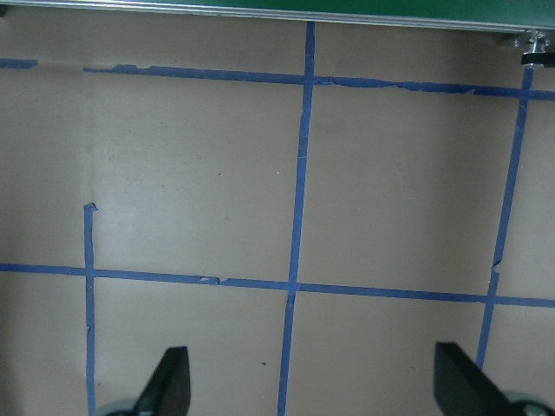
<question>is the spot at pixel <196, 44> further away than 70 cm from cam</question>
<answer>no</answer>
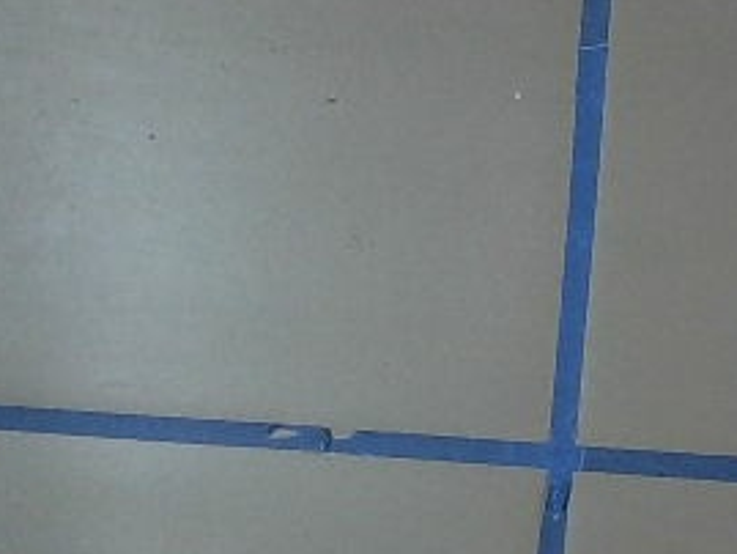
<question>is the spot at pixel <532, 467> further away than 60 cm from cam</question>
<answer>no</answer>
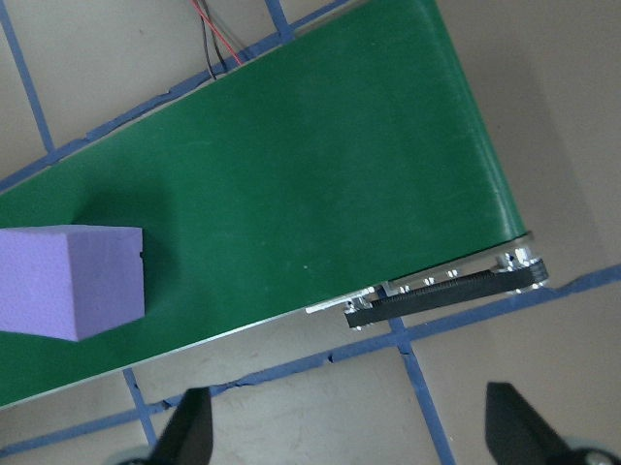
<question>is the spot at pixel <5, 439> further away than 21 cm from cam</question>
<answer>yes</answer>
